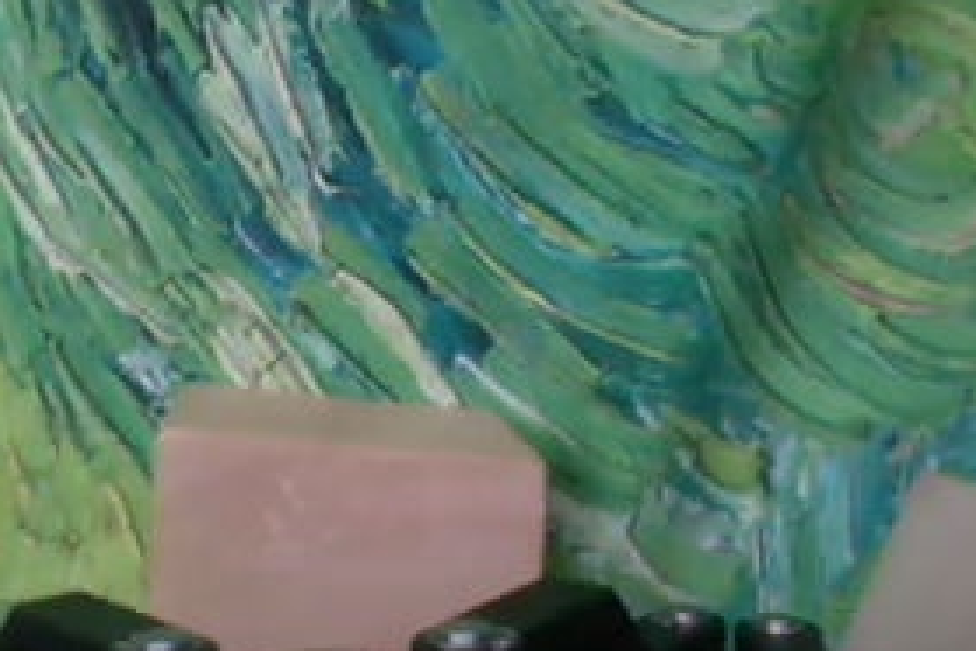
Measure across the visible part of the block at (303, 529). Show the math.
Real size ~ 5.7 cm
Endpoints: (156, 521), (543, 543)
Size in pixels = sqrt((543 - 156)**2 + (543 - 521)**2) = 388 px
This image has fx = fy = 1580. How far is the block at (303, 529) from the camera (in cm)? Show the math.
Depth = focal length * real size / size in pixels = 1580 * 5.7 / 388 = 23.2 cm
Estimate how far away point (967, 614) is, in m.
0.256
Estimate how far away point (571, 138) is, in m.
0.291
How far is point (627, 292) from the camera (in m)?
0.288
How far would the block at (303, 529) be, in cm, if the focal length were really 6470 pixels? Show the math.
Depth = focal length * real size / size in pixels = 6470 * 5.7 / 388 = 95.0 cm
